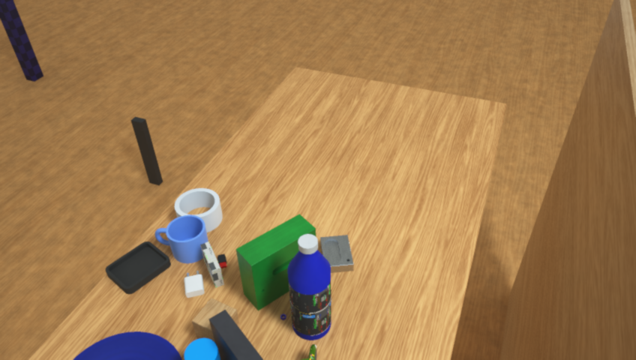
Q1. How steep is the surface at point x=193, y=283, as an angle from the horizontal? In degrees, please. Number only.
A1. 0

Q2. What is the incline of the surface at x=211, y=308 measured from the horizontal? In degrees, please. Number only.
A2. 0

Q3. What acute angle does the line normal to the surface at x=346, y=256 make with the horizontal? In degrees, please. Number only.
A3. 88

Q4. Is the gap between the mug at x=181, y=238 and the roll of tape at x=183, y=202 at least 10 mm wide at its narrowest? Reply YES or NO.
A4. NO

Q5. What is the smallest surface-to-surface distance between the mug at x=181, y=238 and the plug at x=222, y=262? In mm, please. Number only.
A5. 27

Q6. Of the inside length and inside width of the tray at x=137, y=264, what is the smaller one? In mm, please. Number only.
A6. 72

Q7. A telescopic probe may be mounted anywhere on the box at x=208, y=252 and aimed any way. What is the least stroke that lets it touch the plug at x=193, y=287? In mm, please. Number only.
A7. 16

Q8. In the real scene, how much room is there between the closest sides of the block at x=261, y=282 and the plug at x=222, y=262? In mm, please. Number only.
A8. 76

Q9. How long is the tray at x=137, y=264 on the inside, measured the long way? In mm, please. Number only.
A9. 91

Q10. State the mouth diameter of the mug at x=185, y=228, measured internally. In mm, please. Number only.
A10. 68

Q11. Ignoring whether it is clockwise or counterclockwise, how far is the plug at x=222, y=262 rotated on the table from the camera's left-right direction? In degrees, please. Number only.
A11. 74

